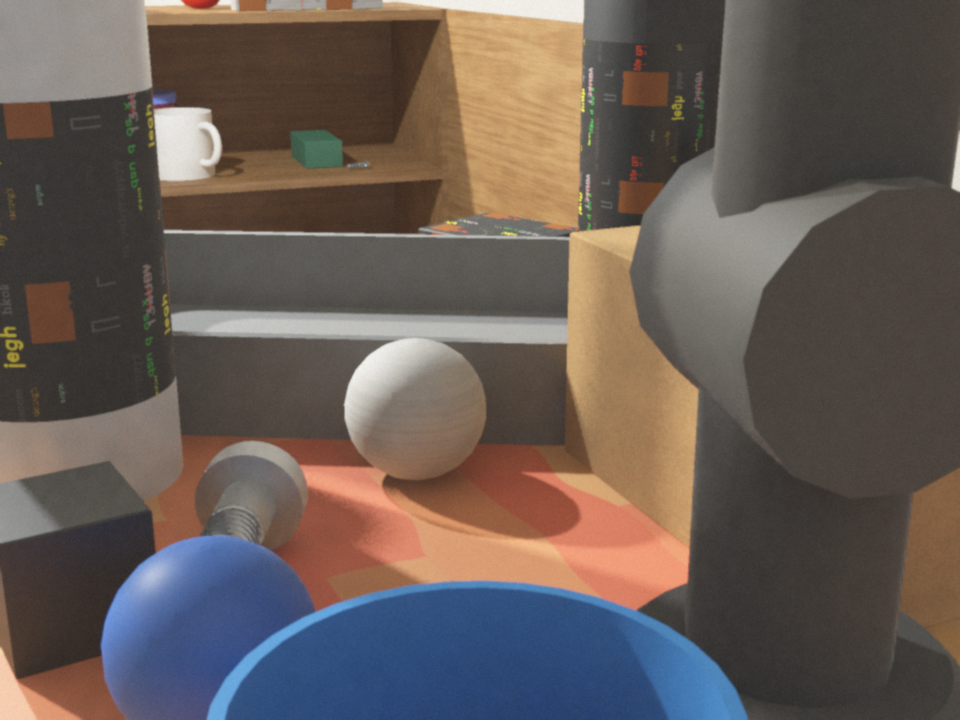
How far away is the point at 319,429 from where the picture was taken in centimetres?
54.1

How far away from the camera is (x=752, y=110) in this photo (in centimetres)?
25.9

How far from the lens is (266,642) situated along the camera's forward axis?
233 mm

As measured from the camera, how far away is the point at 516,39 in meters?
1.501

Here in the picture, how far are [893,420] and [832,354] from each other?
0.85 inches

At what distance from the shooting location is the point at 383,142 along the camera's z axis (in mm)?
1971

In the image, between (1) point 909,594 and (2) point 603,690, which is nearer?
(2) point 603,690

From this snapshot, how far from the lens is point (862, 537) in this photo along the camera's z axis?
0.913 feet

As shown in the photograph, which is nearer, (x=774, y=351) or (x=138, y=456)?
(x=774, y=351)

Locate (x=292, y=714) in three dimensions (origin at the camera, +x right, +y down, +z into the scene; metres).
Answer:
(-0.036, 0.069, 0.240)

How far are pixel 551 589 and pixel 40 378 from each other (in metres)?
0.264

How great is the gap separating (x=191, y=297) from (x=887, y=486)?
1.782ft

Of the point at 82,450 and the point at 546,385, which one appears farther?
the point at 546,385

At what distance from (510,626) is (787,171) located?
110mm

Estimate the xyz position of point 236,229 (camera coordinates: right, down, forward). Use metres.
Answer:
(-0.380, -0.204, 1.933)

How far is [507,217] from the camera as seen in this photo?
846 mm

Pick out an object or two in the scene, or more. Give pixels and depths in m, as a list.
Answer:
- ball [415,409]: 0.469 m

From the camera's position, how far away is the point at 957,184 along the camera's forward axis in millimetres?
3124
